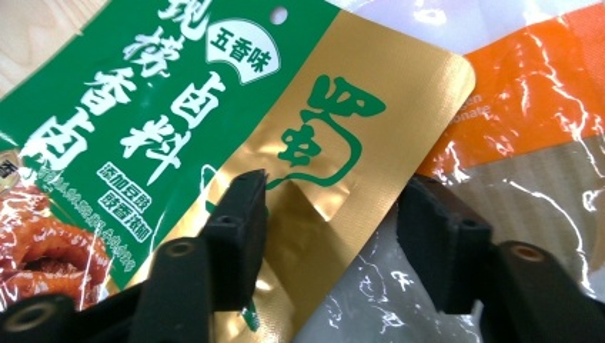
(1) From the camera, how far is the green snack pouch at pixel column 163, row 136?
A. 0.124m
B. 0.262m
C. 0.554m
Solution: A. 0.124m
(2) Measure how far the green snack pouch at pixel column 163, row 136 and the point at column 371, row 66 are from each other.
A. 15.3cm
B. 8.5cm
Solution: B. 8.5cm
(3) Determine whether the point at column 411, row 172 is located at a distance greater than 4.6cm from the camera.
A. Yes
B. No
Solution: A. Yes
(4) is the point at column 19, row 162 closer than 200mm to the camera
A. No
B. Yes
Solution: B. Yes
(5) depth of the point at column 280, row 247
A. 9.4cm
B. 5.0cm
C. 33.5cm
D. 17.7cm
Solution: A. 9.4cm
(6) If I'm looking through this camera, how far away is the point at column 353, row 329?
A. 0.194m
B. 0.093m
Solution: B. 0.093m
